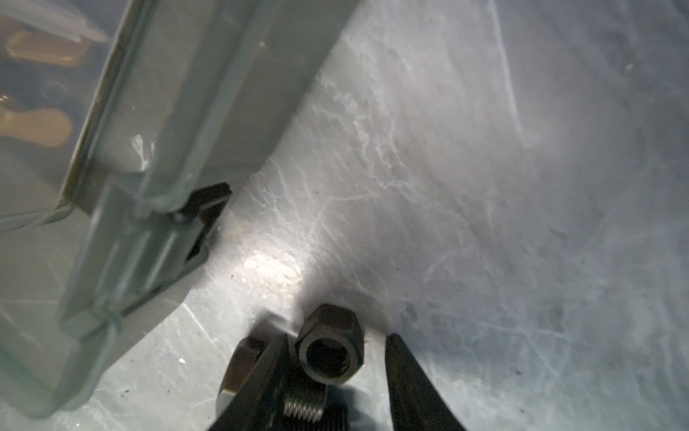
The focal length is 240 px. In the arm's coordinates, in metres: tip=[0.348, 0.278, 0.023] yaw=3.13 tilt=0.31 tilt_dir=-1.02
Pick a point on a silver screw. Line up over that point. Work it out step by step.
Silver screw: at (303, 405)
Where the gripper would land: (335, 343)
Gap right in the picture ≈ -0.011 m
Gap up in the picture ≈ -0.020 m
Picture right, in the arm's axes = (cos(yaw), sin(yaw)) = (cos(3.13), sin(3.13)) = (-1.000, 0.012)
Picture up, in the arm's axes = (-sin(yaw), cos(yaw)) = (-0.012, -1.000)
Move = gap right * picture right + gap up * picture up = -0.011 * (-1.000, 0.012) + (-0.020) * (-0.012, -1.000) = (0.011, 0.020) m
New position = tip + move = (0.348, 0.278) + (0.011, 0.020) = (0.359, 0.298) m
Distance to move = sqrt(0.011^2 + 0.020^2) = 0.023 m
Lined up to begin with (within 0.02 m)? 0.023 >= 0.02, so no
